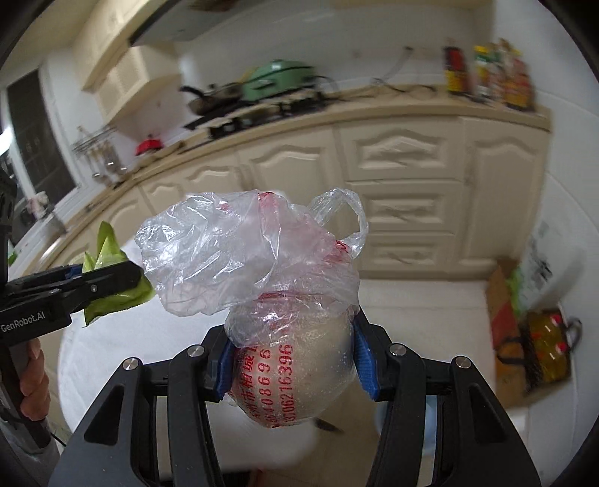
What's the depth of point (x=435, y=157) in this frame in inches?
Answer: I'd say 24 inches.
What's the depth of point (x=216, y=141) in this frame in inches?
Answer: I'd say 33 inches.
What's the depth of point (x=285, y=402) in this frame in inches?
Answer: I'd say 3 inches.
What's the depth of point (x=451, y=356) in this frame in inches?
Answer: I'd say 26 inches.
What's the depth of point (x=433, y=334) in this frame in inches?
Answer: I'd say 31 inches.
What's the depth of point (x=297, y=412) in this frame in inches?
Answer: I'd say 3 inches.
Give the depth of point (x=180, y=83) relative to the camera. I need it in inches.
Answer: It's about 47 inches away.
